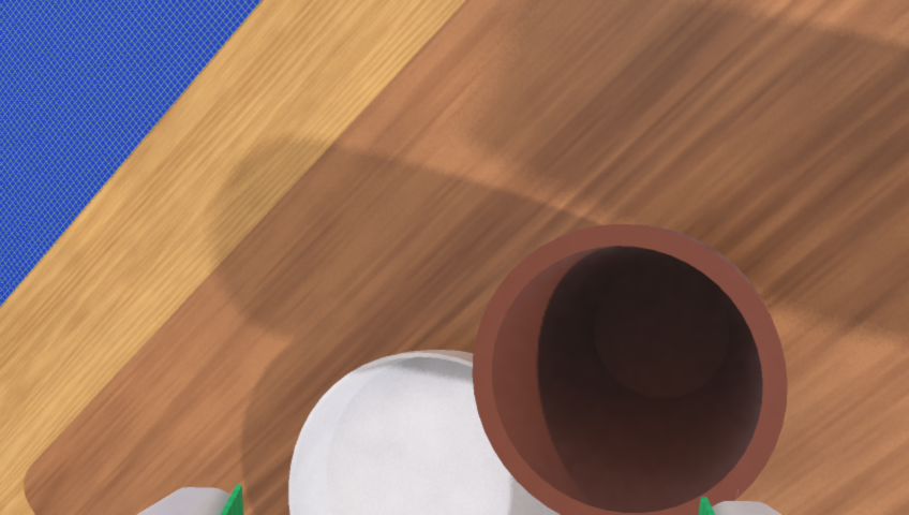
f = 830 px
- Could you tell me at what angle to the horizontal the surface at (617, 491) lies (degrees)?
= 89
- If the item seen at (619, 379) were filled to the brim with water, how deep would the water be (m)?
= 0.078
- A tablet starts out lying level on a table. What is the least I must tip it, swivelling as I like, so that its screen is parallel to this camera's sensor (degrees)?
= 20
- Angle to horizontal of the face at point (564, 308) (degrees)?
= 83
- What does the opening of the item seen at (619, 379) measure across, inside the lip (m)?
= 0.053
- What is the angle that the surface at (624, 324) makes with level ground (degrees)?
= 0
